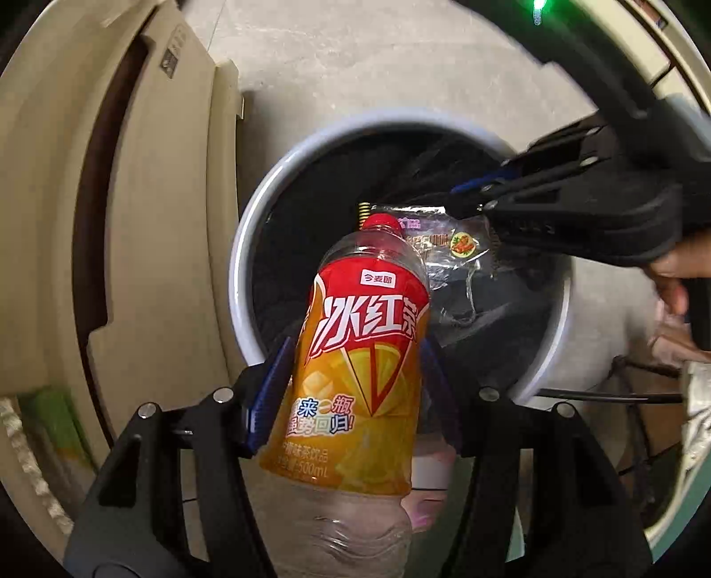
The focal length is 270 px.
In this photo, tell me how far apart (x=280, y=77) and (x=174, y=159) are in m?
0.350

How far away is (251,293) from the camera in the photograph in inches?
6.74

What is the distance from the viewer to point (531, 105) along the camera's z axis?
407mm

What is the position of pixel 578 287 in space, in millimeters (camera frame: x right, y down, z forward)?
(400, 18, 379)

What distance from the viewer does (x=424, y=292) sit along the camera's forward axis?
128 mm

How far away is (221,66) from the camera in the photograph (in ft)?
1.116

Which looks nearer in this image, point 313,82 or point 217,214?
point 217,214

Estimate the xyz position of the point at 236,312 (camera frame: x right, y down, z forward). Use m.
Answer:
(-0.079, 0.022, 0.165)

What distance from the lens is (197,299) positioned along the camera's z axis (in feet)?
0.879

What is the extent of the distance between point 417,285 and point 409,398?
0.052 meters

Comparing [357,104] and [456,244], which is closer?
[456,244]

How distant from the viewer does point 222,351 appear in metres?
0.300

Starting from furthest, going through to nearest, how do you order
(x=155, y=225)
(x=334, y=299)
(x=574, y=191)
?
(x=155, y=225), (x=334, y=299), (x=574, y=191)

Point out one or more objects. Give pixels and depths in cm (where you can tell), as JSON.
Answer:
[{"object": "clear printed wrapper", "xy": [449, 253]}, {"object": "beige cabinet", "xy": [155, 222], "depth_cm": 20.8}, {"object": "white-rimmed bin", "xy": [249, 266], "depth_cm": 16.9}, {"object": "plastic bottle", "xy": [365, 355], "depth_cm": 9.9}]

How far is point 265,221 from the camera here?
6.71 inches

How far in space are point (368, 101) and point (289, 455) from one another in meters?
0.521

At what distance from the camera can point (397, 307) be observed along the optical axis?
0.113 meters

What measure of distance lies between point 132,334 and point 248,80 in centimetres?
55.7
